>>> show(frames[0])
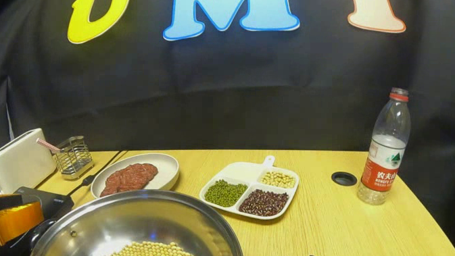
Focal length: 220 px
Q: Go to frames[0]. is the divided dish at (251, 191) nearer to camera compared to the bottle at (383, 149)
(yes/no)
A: No.
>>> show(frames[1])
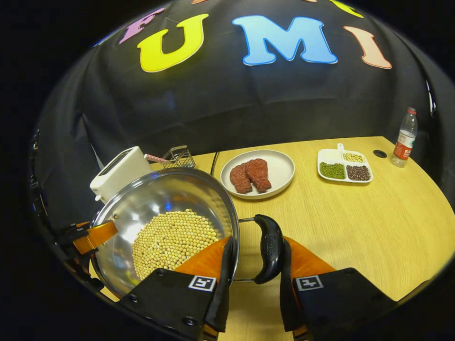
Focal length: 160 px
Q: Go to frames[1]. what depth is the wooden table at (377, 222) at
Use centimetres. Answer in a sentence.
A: The distance from the camera to the wooden table at (377, 222) is 18.0 centimeters.
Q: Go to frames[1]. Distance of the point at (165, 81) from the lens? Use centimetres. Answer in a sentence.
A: The depth of the point at (165, 81) is 47.9 centimeters.
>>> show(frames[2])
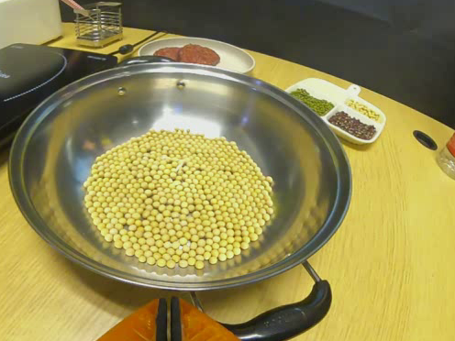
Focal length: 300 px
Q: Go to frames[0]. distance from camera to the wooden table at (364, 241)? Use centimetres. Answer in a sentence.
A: The distance between the lens and the wooden table at (364, 241) is 22.7 centimeters.
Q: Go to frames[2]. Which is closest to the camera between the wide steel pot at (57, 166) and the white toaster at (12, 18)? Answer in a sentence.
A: Measured from the camera, the closer of the wide steel pot at (57, 166) and the white toaster at (12, 18) is the wide steel pot.
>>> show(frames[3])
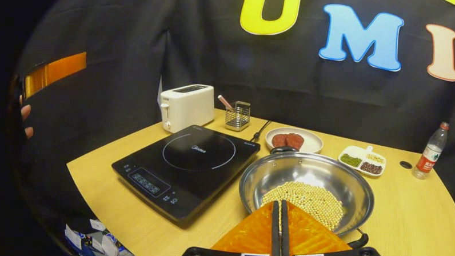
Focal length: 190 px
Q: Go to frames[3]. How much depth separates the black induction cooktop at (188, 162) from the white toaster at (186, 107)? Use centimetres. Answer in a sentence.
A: From the camera, the white toaster at (186, 107) is more distant than the black induction cooktop at (188, 162) by 23.0 centimeters.
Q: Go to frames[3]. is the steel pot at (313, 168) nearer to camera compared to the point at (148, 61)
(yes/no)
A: Yes.
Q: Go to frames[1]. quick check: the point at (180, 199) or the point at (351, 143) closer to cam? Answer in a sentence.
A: Between the point at (351, 143) and the point at (180, 199), the nearer to the camera turns out to be the point at (180, 199).
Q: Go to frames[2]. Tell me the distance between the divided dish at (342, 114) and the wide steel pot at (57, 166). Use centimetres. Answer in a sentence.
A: The divided dish at (342, 114) and the wide steel pot at (57, 166) are 41.8 centimeters apart.
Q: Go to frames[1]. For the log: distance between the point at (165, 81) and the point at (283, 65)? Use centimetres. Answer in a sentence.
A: As the crow flies, the point at (165, 81) to the point at (283, 65) is 45.6 centimeters.
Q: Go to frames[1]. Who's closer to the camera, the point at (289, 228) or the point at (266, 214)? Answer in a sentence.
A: Checking the point at (289, 228) against the point at (266, 214), the one with less depth is the point at (289, 228).
